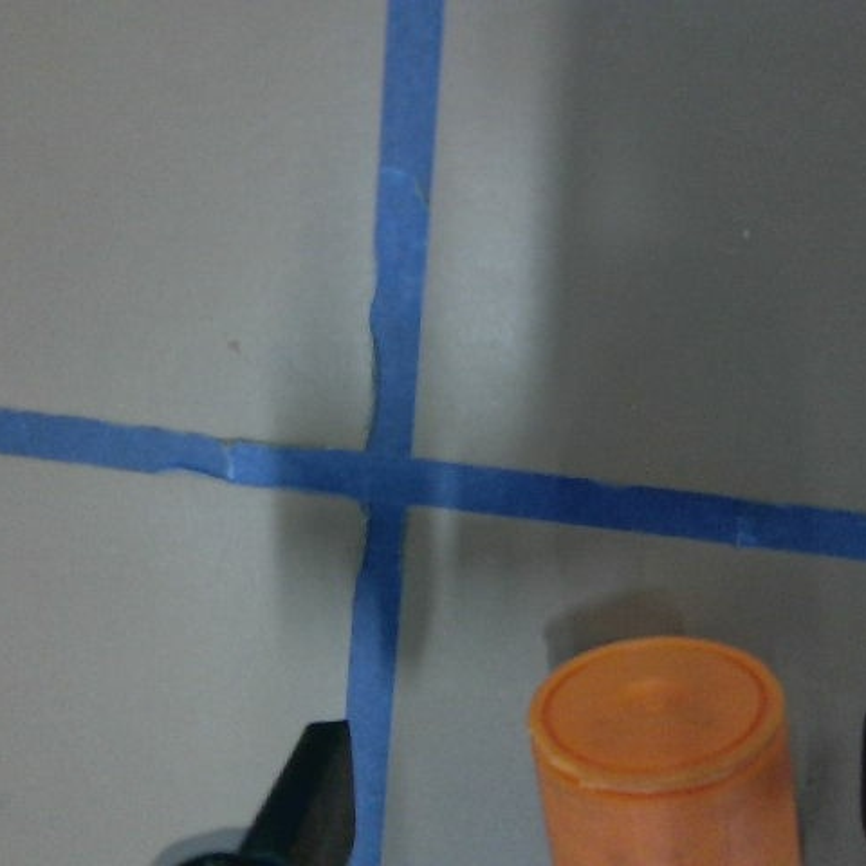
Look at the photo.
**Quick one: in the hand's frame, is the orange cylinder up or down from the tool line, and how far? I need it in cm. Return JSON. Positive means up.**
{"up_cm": 1}

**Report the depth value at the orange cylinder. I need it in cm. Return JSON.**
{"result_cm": 14}

